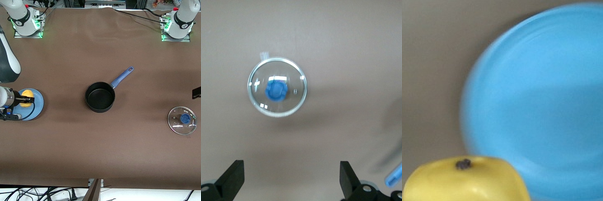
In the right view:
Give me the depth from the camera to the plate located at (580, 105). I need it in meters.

Approx. 0.308 m

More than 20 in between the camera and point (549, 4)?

No

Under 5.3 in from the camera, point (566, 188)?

No

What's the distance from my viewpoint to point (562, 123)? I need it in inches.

Approx. 12.4 in

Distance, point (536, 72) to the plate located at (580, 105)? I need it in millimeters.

Approx. 54 mm

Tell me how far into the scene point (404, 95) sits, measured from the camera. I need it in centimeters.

Approx. 32.0 cm

